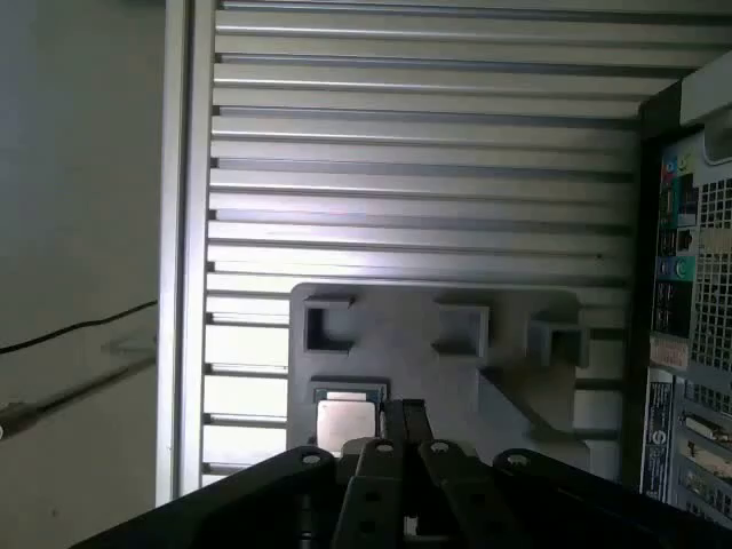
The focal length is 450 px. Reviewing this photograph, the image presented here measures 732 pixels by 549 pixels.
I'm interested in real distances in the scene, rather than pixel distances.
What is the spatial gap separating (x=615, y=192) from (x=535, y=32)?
0.135 m

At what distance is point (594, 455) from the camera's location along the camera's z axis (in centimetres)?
34.8

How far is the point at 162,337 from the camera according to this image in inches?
13.75

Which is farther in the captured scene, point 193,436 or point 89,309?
point 89,309

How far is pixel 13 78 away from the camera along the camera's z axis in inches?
46.42

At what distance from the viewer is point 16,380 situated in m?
1.203

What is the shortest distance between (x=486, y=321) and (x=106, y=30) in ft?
4.386

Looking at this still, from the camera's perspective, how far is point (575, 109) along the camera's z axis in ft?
1.106

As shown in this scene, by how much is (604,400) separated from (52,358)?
1341 mm

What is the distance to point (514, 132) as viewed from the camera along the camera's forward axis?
33.9 cm

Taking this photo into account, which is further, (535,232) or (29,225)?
(29,225)

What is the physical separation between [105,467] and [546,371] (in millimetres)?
1283

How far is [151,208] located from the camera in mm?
1187

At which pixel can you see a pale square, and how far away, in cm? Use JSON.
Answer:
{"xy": [343, 422], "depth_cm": 32.9}

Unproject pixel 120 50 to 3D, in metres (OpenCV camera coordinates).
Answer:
(-0.645, -0.600, 1.170)

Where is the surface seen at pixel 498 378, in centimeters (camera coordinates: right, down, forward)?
(9.6, 7.2, 33.1)

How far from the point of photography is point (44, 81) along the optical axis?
1.178 metres
